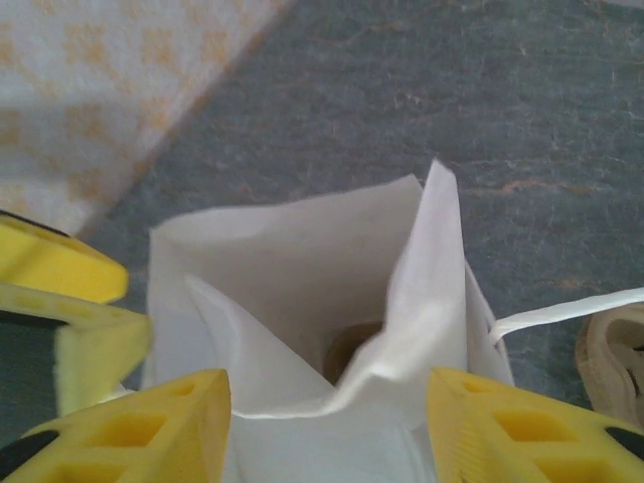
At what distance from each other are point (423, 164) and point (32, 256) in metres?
0.378

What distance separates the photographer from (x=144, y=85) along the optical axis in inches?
21.95

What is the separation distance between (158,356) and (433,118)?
0.421 meters

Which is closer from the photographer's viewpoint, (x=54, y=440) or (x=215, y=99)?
(x=54, y=440)

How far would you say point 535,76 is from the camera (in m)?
0.454

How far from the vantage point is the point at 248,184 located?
0.514 meters

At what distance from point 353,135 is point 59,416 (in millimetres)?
438

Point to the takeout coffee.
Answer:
(348,354)

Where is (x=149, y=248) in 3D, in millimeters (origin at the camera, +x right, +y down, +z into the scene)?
(-235, 13, 520)

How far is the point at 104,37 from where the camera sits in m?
0.491

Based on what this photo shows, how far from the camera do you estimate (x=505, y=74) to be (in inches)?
18.39

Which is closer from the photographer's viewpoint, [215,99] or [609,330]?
[609,330]

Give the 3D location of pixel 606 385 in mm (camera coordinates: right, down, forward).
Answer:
(185, 97, 257)

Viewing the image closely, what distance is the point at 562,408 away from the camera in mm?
70

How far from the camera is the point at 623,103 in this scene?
0.410m

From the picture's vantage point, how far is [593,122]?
0.411 m

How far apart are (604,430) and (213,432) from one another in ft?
0.233

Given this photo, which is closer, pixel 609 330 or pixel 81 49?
pixel 609 330

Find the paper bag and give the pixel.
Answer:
(303,252)
